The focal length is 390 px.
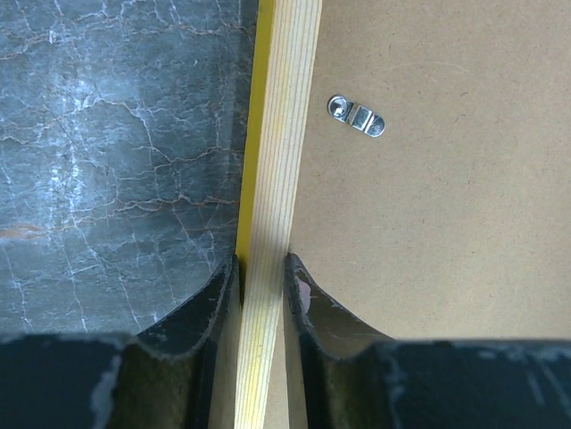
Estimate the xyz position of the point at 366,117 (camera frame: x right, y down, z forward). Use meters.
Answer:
(0.030, -0.036, 0.146)

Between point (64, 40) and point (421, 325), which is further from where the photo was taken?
point (421, 325)

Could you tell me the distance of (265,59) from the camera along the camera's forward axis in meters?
0.123

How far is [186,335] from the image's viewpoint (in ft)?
0.245

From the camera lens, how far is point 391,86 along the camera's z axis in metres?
0.145

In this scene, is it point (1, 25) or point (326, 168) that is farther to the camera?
point (326, 168)

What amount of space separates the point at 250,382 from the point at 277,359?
2.4 cm

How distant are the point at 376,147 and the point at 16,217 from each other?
131 mm

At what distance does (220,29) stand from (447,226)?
0.125 meters

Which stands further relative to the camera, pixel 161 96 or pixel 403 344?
pixel 161 96

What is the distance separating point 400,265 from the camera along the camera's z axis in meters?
0.176

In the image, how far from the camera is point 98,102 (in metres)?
0.121

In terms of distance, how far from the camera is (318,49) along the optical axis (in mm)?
134

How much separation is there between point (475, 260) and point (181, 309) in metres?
0.150

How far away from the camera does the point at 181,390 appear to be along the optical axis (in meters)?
0.048

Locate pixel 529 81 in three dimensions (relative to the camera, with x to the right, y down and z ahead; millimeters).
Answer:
(100, -54, 162)

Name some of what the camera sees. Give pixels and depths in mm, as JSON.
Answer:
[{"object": "metal clip", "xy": [356, 116], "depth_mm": 145}]

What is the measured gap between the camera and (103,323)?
0.146 m
